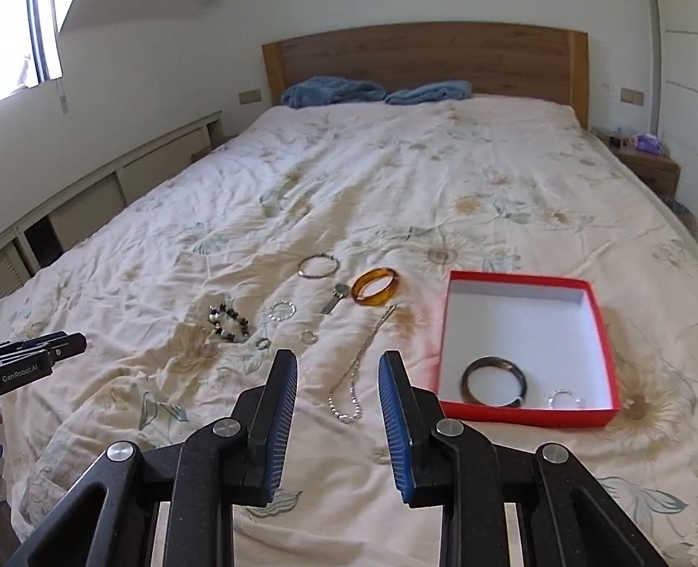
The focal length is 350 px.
deeper object, the surface at <223, 130> vs the surface at <286, 311>: The surface at <223, 130>.
range to the surface at <397, 22>: 152.4 centimetres.
range the surface at <286, 311> to the surface at <219, 342>: 10.9 centimetres.
the surface at <230, 167> depth value: 118.7 centimetres.
viewer distance to the surface at <390, 269>: 53.6 centimetres.
sensor-to-surface at <219, 342> distance: 47.2 centimetres.
depth to the surface at <101, 408>: 32.8 centimetres.
